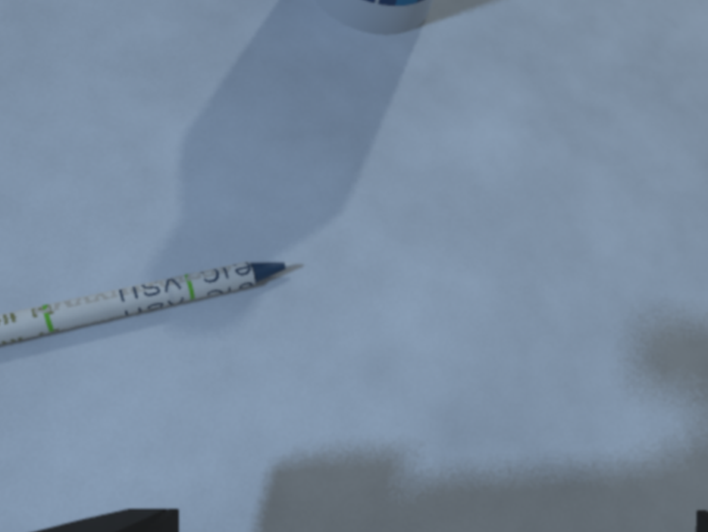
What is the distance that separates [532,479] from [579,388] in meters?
0.038

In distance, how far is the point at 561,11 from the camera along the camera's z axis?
0.312m

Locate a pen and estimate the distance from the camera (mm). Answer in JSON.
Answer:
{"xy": [77, 312], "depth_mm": 193}

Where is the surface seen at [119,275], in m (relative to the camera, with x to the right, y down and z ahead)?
(-0.070, 0.003, 0.208)

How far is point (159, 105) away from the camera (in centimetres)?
24.1

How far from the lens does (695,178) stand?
279 millimetres

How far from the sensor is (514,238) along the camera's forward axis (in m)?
0.244

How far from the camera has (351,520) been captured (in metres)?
0.186

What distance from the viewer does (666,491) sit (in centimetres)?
20.7

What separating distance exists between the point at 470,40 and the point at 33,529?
0.796 feet

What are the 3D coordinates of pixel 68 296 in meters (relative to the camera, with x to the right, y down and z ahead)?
(-0.083, 0.009, 0.202)

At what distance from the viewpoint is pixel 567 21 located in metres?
0.310

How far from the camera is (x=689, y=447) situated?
217 mm
